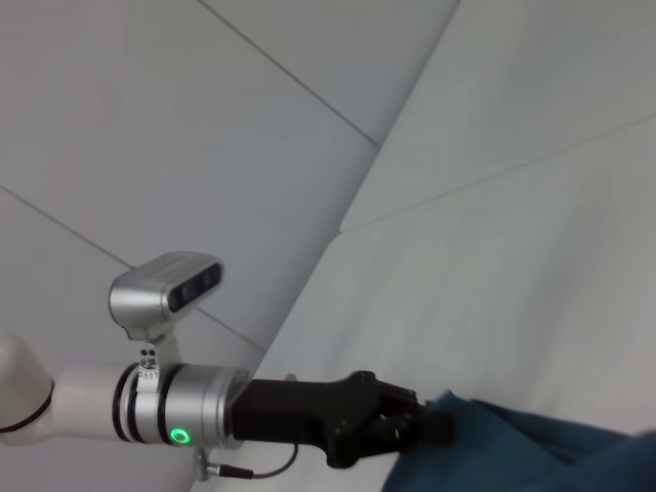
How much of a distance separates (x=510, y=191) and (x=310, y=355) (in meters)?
0.327

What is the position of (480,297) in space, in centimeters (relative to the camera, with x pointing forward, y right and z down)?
(52.3, 12.3, 4.1)

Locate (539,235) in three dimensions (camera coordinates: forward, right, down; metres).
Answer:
(0.505, 0.166, -0.011)

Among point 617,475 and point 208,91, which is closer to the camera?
point 617,475

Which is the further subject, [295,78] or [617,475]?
[295,78]

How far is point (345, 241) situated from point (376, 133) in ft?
0.806

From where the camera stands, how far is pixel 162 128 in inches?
36.60

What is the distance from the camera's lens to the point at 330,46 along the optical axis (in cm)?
103.9

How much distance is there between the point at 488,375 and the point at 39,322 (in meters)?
0.649

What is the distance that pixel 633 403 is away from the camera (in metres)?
0.338

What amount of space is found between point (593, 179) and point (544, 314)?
0.123m

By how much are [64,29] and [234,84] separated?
24.8 cm

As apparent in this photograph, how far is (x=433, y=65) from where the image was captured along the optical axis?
1056 millimetres

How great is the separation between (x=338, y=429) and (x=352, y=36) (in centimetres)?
82.6

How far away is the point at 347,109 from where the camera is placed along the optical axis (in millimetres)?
1045

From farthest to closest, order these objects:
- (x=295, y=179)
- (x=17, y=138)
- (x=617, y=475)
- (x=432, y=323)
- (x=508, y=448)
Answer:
(x=295, y=179) > (x=17, y=138) > (x=432, y=323) > (x=508, y=448) > (x=617, y=475)

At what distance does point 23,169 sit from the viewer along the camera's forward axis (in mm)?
856

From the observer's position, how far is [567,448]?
34.8cm

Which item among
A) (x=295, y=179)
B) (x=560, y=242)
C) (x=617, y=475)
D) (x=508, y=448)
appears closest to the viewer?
(x=617, y=475)

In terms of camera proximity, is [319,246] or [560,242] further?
[319,246]

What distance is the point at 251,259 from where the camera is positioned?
0.971 meters

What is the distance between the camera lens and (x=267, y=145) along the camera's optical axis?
0.989 meters

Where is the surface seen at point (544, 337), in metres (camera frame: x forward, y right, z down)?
(0.427, 0.144, 0.061)
